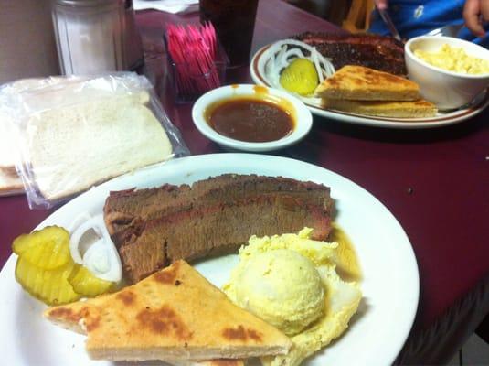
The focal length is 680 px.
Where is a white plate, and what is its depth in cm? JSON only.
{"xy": [374, 120], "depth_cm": 69.1}
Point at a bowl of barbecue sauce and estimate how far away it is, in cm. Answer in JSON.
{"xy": [251, 117], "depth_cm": 68.5}
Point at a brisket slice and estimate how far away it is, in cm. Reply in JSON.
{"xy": [196, 196], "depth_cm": 58.7}
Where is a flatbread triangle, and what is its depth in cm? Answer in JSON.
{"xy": [170, 321], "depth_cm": 49.1}
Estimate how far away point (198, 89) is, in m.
0.730
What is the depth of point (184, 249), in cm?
55.8
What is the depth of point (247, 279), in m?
0.525
